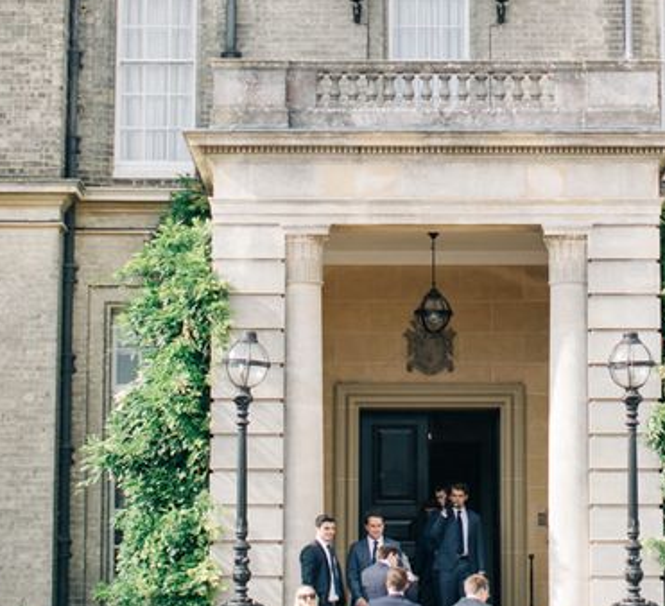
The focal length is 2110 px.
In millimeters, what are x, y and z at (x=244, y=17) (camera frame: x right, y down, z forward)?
(-1134, -3703, 27436)

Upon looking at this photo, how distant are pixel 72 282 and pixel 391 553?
6941 mm

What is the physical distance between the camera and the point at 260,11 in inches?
1081

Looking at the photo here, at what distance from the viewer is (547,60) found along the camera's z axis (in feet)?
85.2

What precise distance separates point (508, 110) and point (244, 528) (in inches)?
219

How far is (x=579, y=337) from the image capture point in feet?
75.3

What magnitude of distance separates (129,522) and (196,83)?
6.64m

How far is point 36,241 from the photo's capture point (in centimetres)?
2666

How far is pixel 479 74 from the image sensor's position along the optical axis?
23620 millimetres

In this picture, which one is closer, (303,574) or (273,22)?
(303,574)

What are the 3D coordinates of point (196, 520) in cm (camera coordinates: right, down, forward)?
(-147, 235, 2287)

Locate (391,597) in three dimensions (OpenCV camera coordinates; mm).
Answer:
(561, 2799, 20013)

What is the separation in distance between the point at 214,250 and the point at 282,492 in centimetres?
279

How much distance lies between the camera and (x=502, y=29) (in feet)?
89.6

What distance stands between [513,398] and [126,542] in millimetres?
6095

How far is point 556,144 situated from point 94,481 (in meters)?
7.10

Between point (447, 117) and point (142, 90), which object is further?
point (142, 90)

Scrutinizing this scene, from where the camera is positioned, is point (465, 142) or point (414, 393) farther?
point (414, 393)

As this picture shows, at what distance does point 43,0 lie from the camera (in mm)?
27118

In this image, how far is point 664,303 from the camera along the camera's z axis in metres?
24.0

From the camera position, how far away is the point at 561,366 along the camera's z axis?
22937 mm
